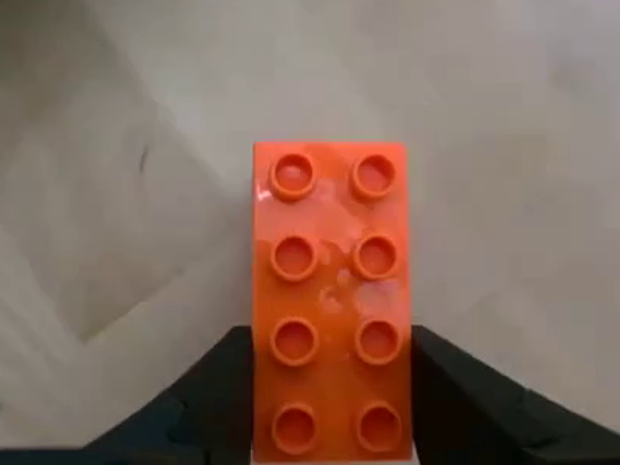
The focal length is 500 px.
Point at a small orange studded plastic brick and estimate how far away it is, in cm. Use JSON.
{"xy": [331, 322], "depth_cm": 9.9}
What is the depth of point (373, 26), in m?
0.142
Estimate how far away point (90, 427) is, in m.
0.119
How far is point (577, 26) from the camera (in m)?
0.149
